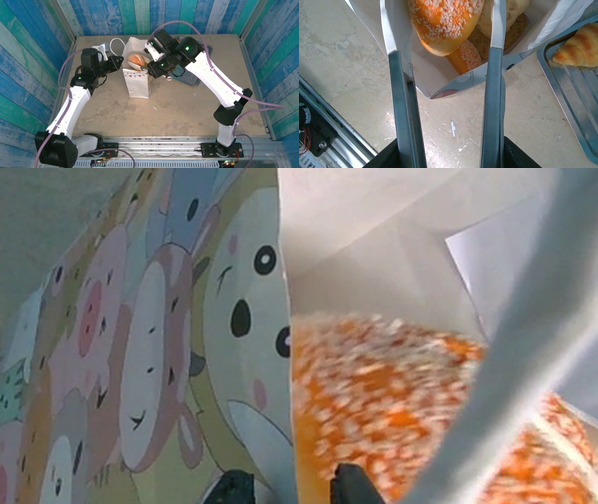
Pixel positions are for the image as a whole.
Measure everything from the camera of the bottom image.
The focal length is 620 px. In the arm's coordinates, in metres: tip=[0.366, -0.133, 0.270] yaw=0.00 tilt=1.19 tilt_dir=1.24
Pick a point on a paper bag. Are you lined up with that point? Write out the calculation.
Paper bag: at (144, 378)
Where the gripper would land, going straight down: (290, 499)
Error right in the image: about -0.004 m
Error up in the image: about 0.040 m
Image right, in the arm's axes = (cos(yaw), sin(yaw)) = (cos(0.00), sin(0.00)) = (1.000, 0.000)
Image up, in the arm's axes = (-sin(yaw), cos(yaw)) = (0.000, 1.000)
Move = error right * image right + error up * image up = -0.004 * (1.000, 0.000) + 0.040 * (0.000, 1.000) = (-0.004, 0.040) m
New position = tip + move = (0.366, -0.133) + (-0.004, 0.040) = (0.362, -0.093) m
Length of the move = sqrt((-0.004)^2 + 0.040^2) = 0.040 m
Lined up (within 0.02 m)? 0.040 >= 0.02, so no
